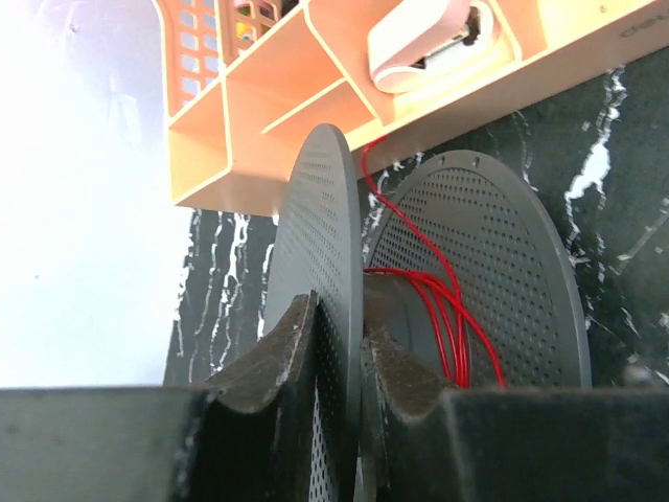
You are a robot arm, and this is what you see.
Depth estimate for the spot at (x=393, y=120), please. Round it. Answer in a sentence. The distance between the lens and the spot at (x=393, y=120) is 0.26 m.
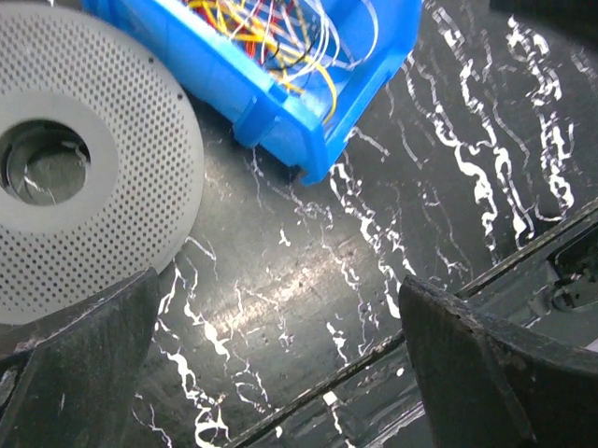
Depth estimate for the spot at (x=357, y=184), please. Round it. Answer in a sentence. The distance between the lens and the spot at (x=357, y=184) is 0.39 m.
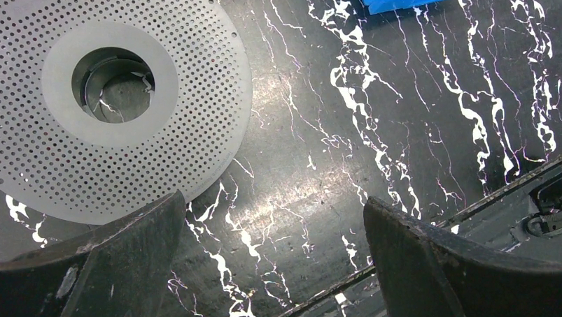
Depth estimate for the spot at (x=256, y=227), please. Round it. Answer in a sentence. The distance between the lens and the spot at (x=256, y=227) is 0.30 m.
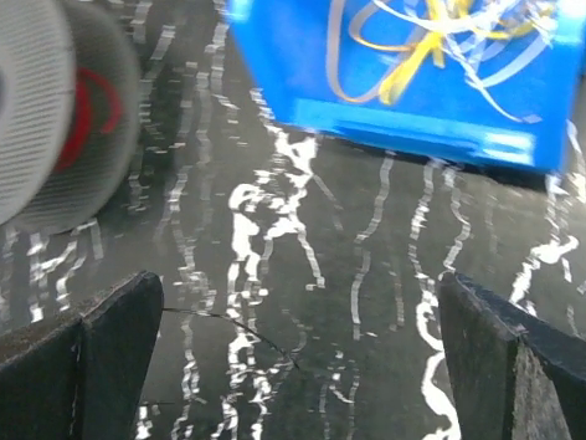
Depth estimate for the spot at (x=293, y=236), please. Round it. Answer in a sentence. The distance between the lens and the spot at (x=293, y=236) is 0.35 m.
